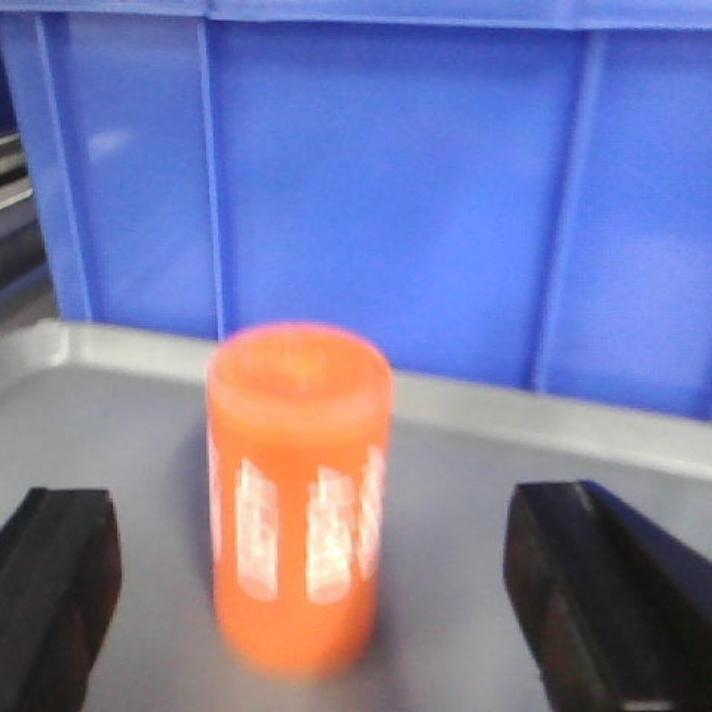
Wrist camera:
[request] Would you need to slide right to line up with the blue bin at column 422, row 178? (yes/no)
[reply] Yes.
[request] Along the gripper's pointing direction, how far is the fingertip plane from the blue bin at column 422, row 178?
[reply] 18.2 cm.
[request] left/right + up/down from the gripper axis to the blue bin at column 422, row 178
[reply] 4.8 cm right and 2.5 cm up.
